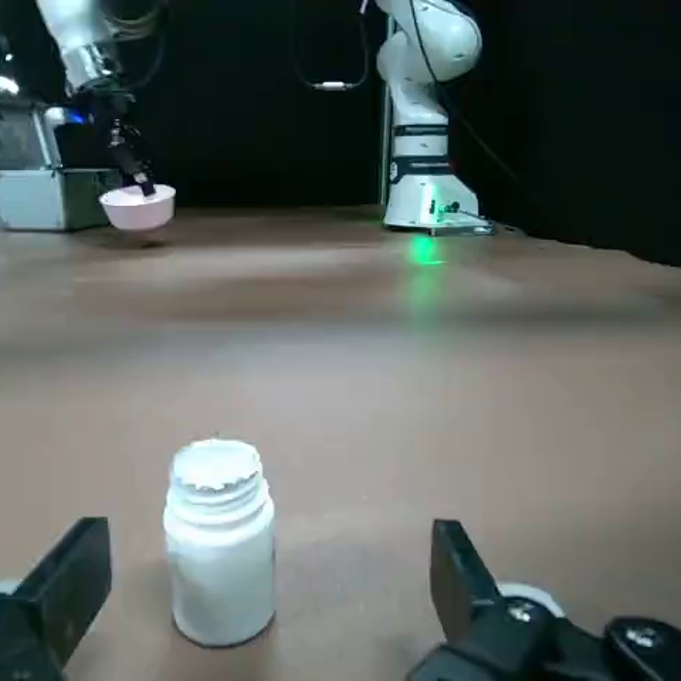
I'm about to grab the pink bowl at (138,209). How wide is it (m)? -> ~0.07m
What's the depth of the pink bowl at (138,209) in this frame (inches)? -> ~33in
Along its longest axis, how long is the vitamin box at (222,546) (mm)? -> ~61mm
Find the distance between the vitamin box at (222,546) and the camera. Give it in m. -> ~0.15m
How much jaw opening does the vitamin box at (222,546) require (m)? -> ~0.03m
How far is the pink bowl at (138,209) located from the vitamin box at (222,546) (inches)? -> ~31in
